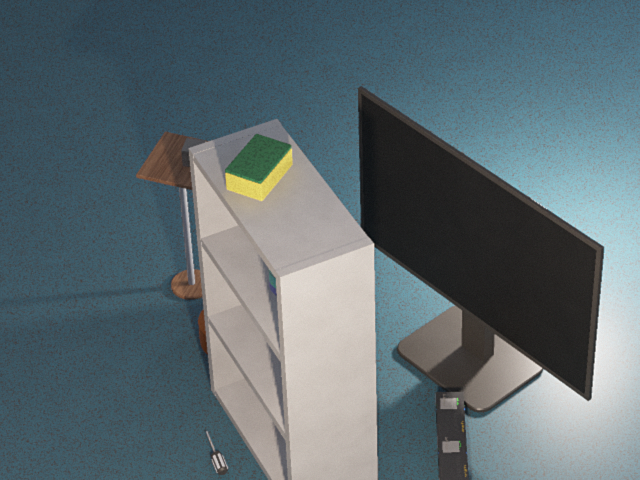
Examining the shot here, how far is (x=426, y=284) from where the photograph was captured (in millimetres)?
3588

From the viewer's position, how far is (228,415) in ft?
11.540

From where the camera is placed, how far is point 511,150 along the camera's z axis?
4015 mm

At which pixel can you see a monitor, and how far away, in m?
(478, 264), 3.430 m

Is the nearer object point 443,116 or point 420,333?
point 420,333

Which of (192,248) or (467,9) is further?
(467,9)

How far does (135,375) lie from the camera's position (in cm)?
359.8

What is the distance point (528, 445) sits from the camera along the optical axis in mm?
3452

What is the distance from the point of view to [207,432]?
3.480 m

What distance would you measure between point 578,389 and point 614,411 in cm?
15.3

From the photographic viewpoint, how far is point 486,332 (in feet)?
11.613

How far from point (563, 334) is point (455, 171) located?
31.5cm

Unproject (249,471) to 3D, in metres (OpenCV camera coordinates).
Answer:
(-0.116, 0.382, 3.428)

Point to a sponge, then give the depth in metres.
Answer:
(258, 167), 3.102 metres

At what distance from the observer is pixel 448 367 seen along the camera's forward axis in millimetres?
3577

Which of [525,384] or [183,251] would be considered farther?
[183,251]

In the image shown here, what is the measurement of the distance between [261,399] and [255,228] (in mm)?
355

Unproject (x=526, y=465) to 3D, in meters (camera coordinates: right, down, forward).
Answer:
(0.340, 0.372, 3.420)

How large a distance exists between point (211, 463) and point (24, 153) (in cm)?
90.5
